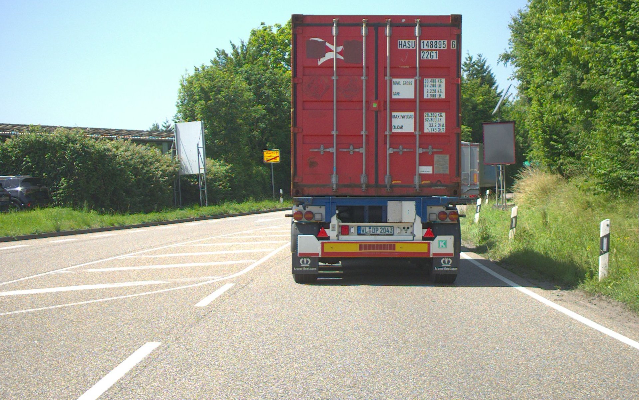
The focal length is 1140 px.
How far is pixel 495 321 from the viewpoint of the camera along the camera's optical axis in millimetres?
12584

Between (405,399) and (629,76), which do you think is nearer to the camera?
(405,399)

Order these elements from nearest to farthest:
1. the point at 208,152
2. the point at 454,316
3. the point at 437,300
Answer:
the point at 454,316 < the point at 437,300 < the point at 208,152

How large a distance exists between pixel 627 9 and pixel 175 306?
1395cm

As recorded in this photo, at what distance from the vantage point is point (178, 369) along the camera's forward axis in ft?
30.5

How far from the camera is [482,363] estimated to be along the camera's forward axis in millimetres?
9696

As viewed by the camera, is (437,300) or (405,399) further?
(437,300)

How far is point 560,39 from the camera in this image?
33.0 m

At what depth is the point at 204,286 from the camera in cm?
1645

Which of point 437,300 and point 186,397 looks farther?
point 437,300

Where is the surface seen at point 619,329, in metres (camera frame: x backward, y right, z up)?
(-11.94, 3.17, -1.39)

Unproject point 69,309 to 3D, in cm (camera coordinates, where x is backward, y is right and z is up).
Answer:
(-1345, -292, -132)

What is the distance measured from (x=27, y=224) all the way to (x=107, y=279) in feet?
48.8

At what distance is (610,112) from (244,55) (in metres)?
46.5

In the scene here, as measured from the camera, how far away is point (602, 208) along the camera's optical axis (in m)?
29.1

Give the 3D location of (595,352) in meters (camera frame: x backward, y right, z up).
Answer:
(-10.39, 2.53, -1.41)

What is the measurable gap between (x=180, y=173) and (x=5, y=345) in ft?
128

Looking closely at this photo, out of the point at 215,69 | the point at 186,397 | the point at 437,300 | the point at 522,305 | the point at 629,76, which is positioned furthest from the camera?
the point at 215,69

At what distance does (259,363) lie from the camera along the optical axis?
377 inches

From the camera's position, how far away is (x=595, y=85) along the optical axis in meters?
29.4

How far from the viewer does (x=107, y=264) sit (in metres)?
20.9

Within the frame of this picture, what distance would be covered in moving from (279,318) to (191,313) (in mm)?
1056

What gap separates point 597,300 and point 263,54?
5879cm
